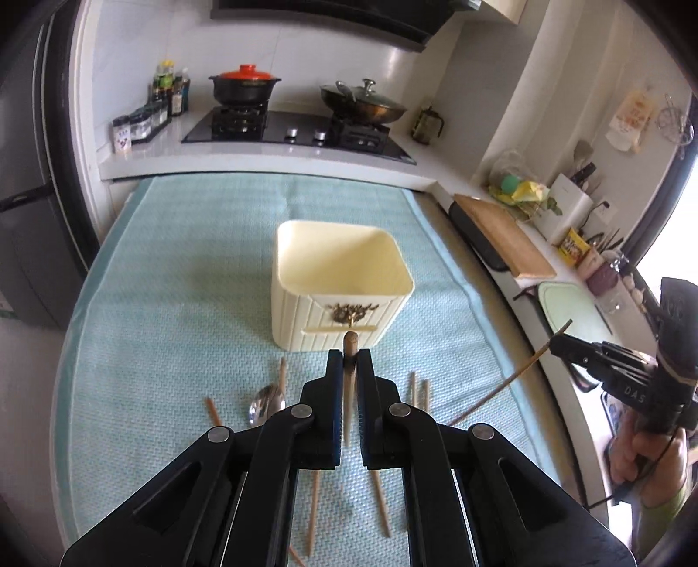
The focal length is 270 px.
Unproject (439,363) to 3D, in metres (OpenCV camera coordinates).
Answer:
(0.152, 0.122, 0.412)

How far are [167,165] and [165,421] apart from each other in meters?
0.621

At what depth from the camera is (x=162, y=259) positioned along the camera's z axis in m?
0.397

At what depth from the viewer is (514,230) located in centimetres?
66.9

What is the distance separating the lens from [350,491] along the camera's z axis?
0.252 m

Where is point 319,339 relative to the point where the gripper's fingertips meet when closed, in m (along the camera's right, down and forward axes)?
(-0.034, 0.031, 0.214)

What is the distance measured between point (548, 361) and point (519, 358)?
2.67 inches

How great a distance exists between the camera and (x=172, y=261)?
401mm

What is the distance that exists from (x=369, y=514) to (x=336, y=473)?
0.069 m

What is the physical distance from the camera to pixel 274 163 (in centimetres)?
63.5

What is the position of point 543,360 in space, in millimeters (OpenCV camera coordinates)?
(405, 147, 434)

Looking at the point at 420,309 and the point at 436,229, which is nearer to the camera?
the point at 420,309

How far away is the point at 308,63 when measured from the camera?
2.752ft

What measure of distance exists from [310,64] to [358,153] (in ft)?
1.894

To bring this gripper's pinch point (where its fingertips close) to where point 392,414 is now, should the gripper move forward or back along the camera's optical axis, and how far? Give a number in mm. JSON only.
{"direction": "back", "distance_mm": 54}

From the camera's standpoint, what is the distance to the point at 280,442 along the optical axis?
2.54 inches

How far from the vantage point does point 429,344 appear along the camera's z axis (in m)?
0.432

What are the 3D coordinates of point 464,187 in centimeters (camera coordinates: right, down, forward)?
(41.2, -35.6, 83.1)

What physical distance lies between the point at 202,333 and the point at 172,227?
0.262 m

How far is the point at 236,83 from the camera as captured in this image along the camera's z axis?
0.601 metres

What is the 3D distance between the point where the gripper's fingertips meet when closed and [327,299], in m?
0.152

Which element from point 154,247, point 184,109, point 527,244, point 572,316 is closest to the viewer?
point 154,247

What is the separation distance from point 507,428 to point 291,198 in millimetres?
656

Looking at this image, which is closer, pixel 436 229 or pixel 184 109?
pixel 436 229

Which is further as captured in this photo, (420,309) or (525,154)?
(525,154)

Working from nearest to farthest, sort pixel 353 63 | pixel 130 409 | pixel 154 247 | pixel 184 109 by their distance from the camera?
1. pixel 130 409
2. pixel 154 247
3. pixel 184 109
4. pixel 353 63

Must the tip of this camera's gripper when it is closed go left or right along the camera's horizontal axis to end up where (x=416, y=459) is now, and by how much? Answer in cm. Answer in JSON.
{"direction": "right", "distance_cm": 1.8}
